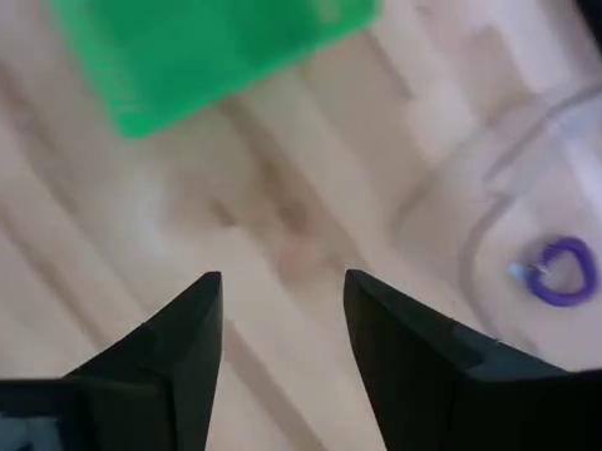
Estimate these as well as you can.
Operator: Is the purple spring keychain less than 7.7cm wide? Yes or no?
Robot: Yes.
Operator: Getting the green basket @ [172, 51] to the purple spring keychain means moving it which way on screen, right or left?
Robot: Right.
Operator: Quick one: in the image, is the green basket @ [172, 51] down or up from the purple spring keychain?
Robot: Up.
